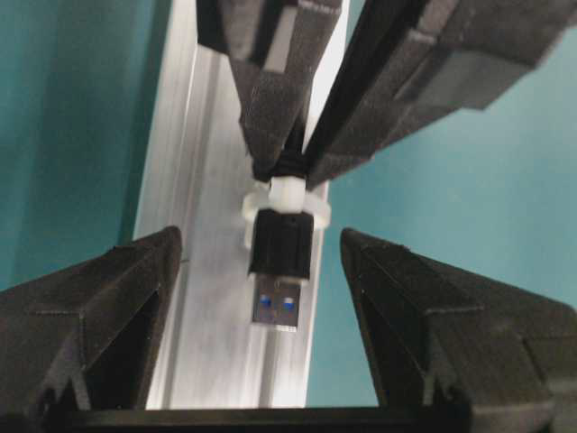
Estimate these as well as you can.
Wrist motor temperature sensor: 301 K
Tell me if the silver rail near [208, 298] is beyond 10 cm from the camera. Yes.
Between pixel [123, 269] and pixel [385, 166], what's closest to the camera? Pixel [123, 269].
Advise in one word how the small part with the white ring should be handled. Gently
Verify: pixel [247, 231] has smaller depth from the camera than pixel [558, 317]. No.
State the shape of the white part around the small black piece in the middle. round, like a ring
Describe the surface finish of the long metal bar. smooth, matte, brushed-looking
Depth of pixel [71, 41] from the viewer? Roughly is fine. 21 cm.
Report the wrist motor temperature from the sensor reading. The wrist motor temperature is 301 K.
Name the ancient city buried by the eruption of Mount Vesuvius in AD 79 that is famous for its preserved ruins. Pompeii
